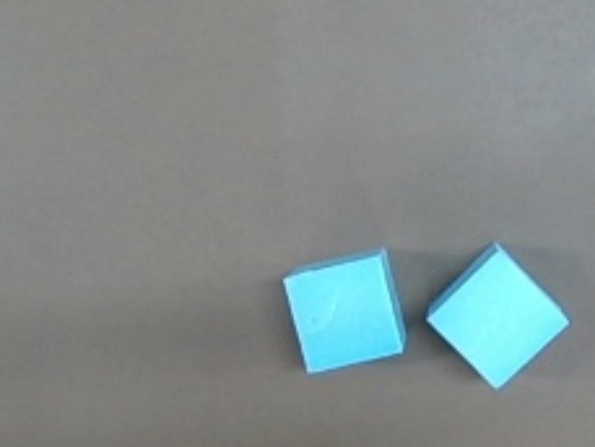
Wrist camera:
In the real world, how wide is the light blue block at (494, 313)?
Answer:
60 mm
Could you estimate how far the light blue block at (494, 313) is from the camera?
Answer:
601 mm
